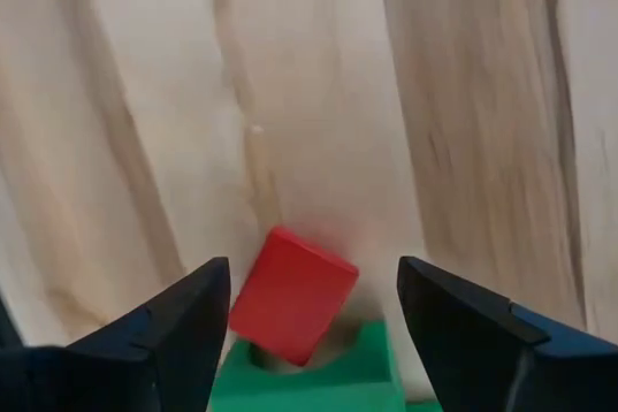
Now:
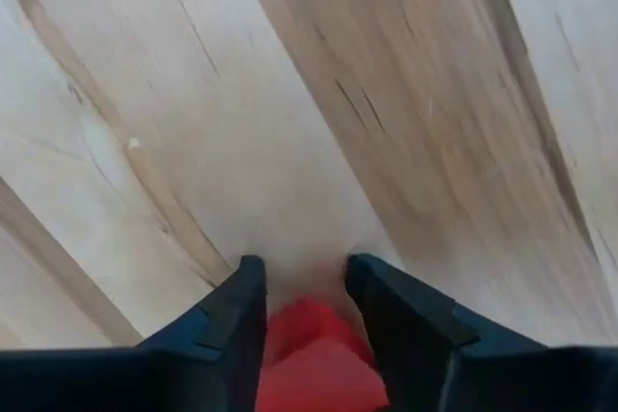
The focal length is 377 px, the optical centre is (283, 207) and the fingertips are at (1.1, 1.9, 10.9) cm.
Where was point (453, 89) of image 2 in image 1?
[513, 163]
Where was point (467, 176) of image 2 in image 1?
[505, 231]
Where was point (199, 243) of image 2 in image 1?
[273, 219]
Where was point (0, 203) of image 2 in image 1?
[121, 139]
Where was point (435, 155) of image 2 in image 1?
[484, 210]
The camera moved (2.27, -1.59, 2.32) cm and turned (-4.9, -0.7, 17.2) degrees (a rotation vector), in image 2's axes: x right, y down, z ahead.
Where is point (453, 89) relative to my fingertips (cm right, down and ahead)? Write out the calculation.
Match in image 1: (513, 163)
Lens distortion: small
Corrected for the turn = (513, 163) rotated by (4.9, 0.7, -17.2) degrees = (495, 61)
Shift in x = 495 - 453 = 42 px
Pixels from centre = 495 - 283 = 212 px
Depth = (focal length * move right - pixels from centre * move ahead) / shift = (377 * 2.27 - 212 * 2.32) / 42 = (855.79 - 491.84) / 42 = 363.95 / 42 = 8.7 cm
Right of the camera = (x - centre x) * depth / focal length = (453 - 283) * 8.7 / 377 = 3.9 cm
Down from the camera = (y - centre y) * depth / focal length = (89 - 207) * 8.7 / 377 = -2.7 cm
Offset = (right, down, depth) - fingertips = (3.9, -2.7, 8.7) - (1.1, 1.9, 10.9) = (2.8, -4.6, -2.2) cm
Between the fingers? no
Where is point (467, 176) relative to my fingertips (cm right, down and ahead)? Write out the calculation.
Match in image 1: (505, 231)
Lens distortion: small
Corrected for the turn = (505, 231) rotated by (4.9, 0.7, -17.2) degrees = (505, 131)
Shift in y = 131 - 176 = -45 px
Pixels from centre = 131 - 207 = -76 px
Depth = (focal length * move down - pixels from centre * move ahead) / shift = (377 * (-1.59) - (-76) * 2.32) / (-45) = (-599.43 - (-176.32)) / (-45) = -423.11 / (-45) = 9.4 cm
Right of the camera = (x - centre x) * depth / focal length = (467 - 283) * 9.4 / 377 = 4.6 cm
Down from the camera = (y - centre y) * depth / focal length = (176 - 207) * 9.4 / 377 = -0.8 cm
Offset = (right, down, depth) - fingertips = (4.6, -0.8, 9.4) - (1.1, 1.9, 10.9) = (3.5, -2.7, -1.5) cm
Between the fingers? no
